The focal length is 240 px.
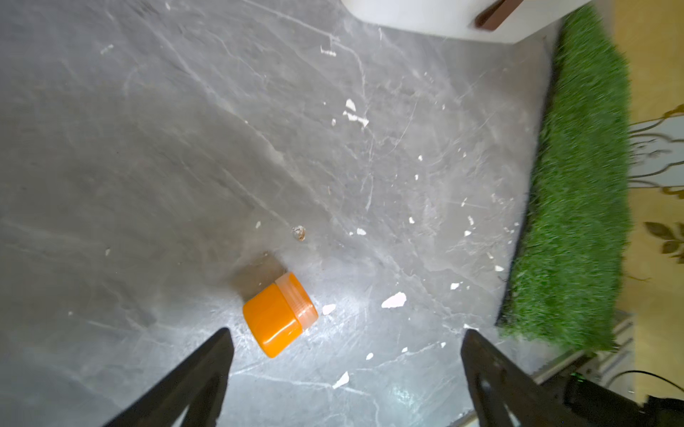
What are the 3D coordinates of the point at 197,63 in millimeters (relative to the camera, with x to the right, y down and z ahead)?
(-87, -80, 142)

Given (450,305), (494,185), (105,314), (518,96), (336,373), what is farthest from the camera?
(518,96)

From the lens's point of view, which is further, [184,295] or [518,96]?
[518,96]

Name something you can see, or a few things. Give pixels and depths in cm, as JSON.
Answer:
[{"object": "orange paint can", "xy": [278, 314], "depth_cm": 13.2}]

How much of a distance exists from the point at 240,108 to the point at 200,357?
13.1cm

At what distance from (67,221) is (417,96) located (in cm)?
25.3

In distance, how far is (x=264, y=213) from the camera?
15.9cm

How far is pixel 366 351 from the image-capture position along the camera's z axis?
0.637ft

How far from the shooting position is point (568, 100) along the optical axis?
0.344 m

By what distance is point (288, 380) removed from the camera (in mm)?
165

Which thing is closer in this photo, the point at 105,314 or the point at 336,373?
the point at 105,314

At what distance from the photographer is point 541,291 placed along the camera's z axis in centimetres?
30.1

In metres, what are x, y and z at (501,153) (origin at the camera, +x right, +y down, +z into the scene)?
(0.188, -0.061, 0.287)

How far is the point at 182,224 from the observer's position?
0.138 meters

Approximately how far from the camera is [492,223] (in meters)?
0.277

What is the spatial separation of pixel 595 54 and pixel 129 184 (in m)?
0.632

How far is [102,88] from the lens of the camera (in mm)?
123

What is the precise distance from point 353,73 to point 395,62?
0.048 m
